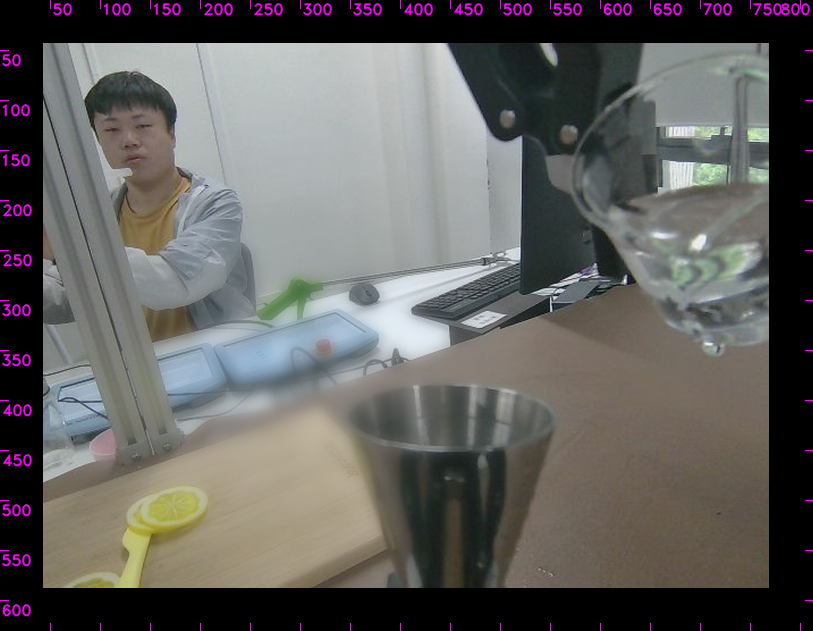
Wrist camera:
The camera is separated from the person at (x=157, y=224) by 1.35 m.
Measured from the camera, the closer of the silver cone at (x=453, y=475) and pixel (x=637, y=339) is the silver cone at (x=453, y=475).
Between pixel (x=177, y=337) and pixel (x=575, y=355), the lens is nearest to pixel (x=575, y=355).
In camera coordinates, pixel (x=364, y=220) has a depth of 2.86 m.
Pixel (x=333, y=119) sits 2.63 m from the camera.
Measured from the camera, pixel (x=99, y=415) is 0.87 m away.
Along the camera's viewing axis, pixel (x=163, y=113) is 1.26 m out.
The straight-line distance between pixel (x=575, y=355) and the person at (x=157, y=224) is 1.10 m.
